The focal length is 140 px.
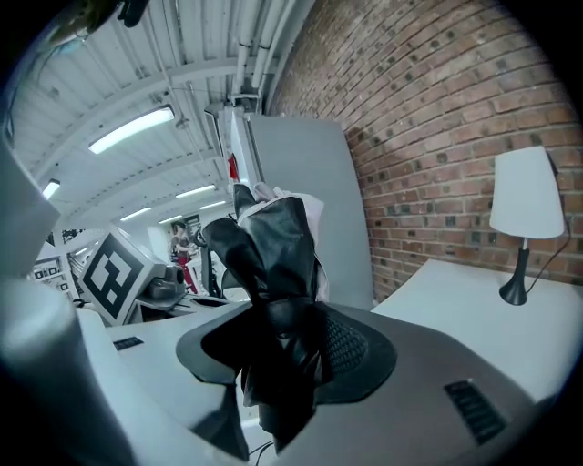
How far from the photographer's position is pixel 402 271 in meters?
0.59

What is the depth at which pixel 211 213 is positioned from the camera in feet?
11.19

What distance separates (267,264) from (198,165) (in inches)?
142.39

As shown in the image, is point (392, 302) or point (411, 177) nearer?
point (392, 302)

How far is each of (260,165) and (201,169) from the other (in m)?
3.33

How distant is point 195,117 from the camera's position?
1.45 m

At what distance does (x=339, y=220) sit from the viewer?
611 millimetres

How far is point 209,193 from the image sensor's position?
3.38 meters

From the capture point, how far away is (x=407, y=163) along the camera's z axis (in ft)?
1.42

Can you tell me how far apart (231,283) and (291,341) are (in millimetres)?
1095

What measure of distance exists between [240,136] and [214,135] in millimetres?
1948

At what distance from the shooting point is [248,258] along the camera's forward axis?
0.291ft

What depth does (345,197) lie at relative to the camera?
0.62 metres

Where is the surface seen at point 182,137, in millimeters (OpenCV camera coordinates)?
(-1795, -1617, 1719)

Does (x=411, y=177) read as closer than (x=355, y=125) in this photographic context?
Yes

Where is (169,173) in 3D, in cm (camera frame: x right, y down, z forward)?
(-271.1, -136.3, 243.5)

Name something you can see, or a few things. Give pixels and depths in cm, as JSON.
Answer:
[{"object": "black fabric", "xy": [272, 272], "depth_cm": 8.8}]

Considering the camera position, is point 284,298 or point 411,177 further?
point 411,177
